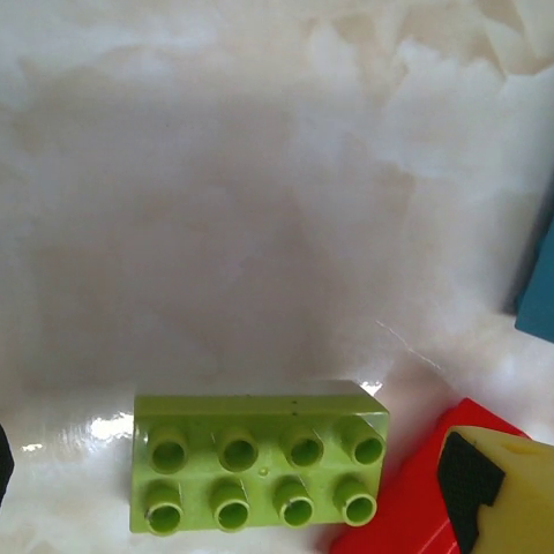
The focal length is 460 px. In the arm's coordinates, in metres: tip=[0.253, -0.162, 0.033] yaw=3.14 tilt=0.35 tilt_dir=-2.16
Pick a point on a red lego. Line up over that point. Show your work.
Red lego: at (412, 524)
Going straight down, the gripper lands at: (212, 420)
Error right in the image ≈ 0.049 m
Error up in the image ≈ -0.028 m
Image right, in the arm's axes = (cos(yaw), sin(yaw)) = (cos(3.14), sin(3.14)) = (-1.000, 0.002)
Image up, in the arm's axes = (-sin(yaw), cos(yaw)) = (-0.002, -1.000)
Move = error right * image right + error up * image up = 0.049 * (-1.000, 0.002) + (-0.028) * (-0.002, -1.000) = (-0.049, 0.028) m
Target = tip + move = (0.253, -0.162) + (-0.049, 0.028) = (0.204, -0.134) m
Length of the move = sqrt((-0.049)^2 + 0.028^2) = 0.056 m
Lined up already (within 0.02 m)? 0.056 >= 0.02, so no
